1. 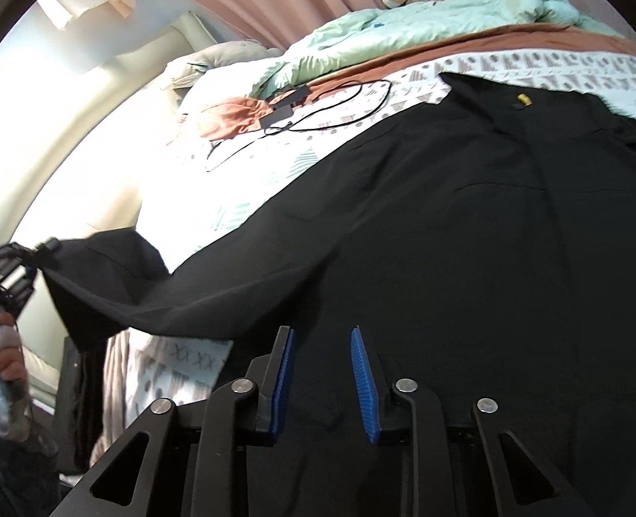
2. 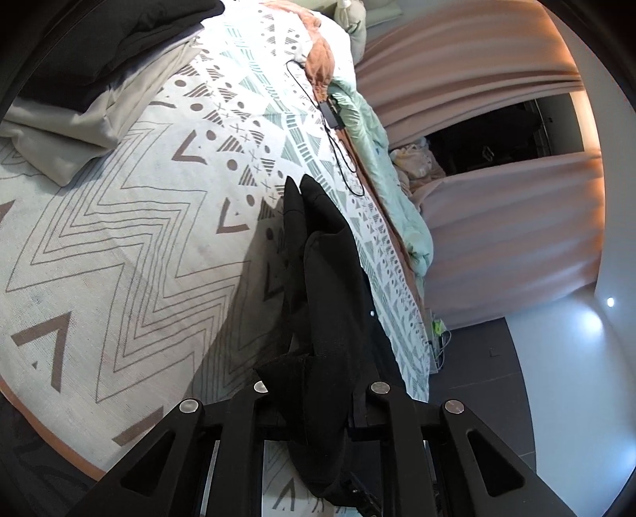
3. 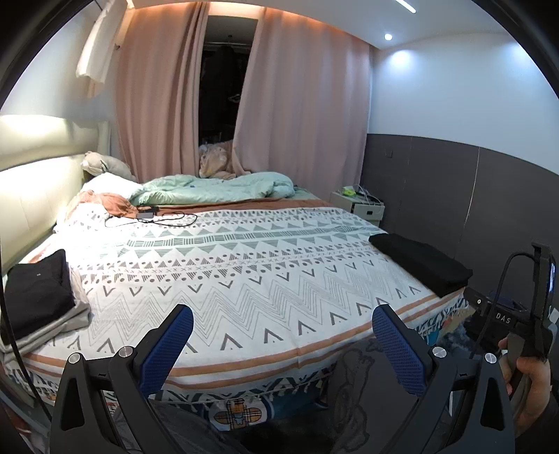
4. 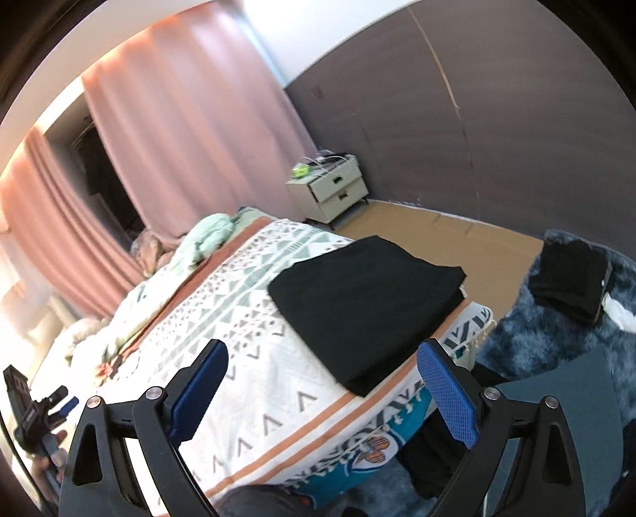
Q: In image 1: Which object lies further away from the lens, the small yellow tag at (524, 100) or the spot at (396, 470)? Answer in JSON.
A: {"value": "small yellow tag at (524, 100)"}
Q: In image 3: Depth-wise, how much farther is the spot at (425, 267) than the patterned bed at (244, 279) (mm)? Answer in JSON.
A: {"value_mm": 90}
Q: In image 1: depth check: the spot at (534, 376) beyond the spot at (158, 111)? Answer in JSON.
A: {"value": false}
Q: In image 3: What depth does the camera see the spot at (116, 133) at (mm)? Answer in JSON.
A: {"value_mm": 1321}
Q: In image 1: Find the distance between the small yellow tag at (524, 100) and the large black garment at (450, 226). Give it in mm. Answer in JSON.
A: {"value_mm": 258}
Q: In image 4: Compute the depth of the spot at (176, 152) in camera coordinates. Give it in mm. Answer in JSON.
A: {"value_mm": 1372}
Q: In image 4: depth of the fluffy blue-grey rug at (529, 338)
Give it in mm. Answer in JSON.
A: {"value_mm": 587}
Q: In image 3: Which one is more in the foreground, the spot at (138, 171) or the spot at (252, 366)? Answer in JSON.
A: {"value": "spot at (252, 366)"}
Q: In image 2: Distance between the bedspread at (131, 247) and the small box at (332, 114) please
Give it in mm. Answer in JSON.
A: {"value_mm": 770}
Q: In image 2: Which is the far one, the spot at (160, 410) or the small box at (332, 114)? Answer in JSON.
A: {"value": "small box at (332, 114)"}
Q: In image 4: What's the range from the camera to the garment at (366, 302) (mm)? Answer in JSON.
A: {"value_mm": 423}
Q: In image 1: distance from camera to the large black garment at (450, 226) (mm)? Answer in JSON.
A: {"value_mm": 191}
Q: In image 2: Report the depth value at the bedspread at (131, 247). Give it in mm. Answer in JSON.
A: {"value_mm": 135}
